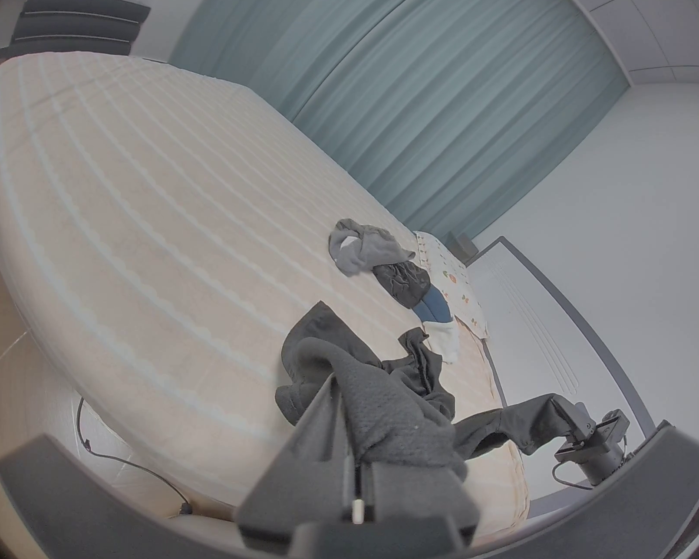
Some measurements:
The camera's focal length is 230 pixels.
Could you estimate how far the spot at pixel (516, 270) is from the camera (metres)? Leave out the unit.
1.078

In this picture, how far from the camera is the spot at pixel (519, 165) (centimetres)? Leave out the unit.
131.2

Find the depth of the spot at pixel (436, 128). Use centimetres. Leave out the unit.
129.8

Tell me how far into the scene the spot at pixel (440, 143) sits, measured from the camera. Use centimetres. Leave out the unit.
134.9

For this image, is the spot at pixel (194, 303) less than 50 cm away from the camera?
yes

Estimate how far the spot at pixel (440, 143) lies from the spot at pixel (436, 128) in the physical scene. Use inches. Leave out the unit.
4.5

